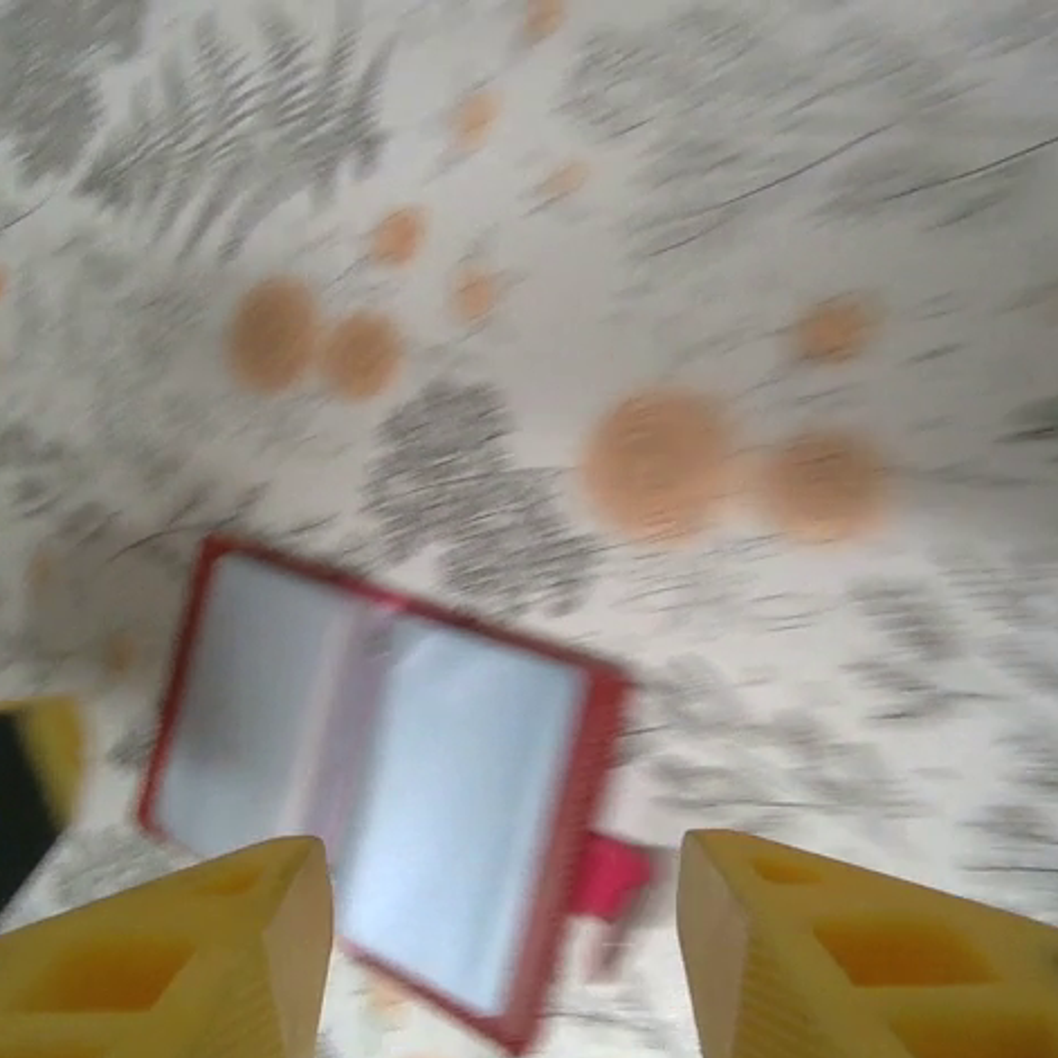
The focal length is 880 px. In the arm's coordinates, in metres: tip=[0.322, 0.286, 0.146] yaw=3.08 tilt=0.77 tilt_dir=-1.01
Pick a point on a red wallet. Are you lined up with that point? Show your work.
Red wallet: pixel (344, 708)
Going straight down, the gripper lands at: (775, 765)
Error right in the image ≈ -0.123 m
Error up in the image ≈ 0.013 m
Image right, in the arm's axes = (cos(yaw), sin(yaw)) = (cos(3.08), sin(3.08)) = (-0.998, 0.062)
Image up, in the arm's axes = (-sin(yaw), cos(yaw)) = (-0.062, -0.998)
Move = error right × image right + error up × image up = -0.123 × (-0.998, 0.062) + 0.013 × (-0.062, -0.998) = (0.122, -0.021) m
Goal = tip + move = (0.322, 0.286) + (0.122, -0.021) = (0.444, 0.265) m
Distance to move = √(0.122² + (-0.021)²) = 0.124 m
Lined up (within 0.02 m)? 0.124 ≥ 0.02, so no
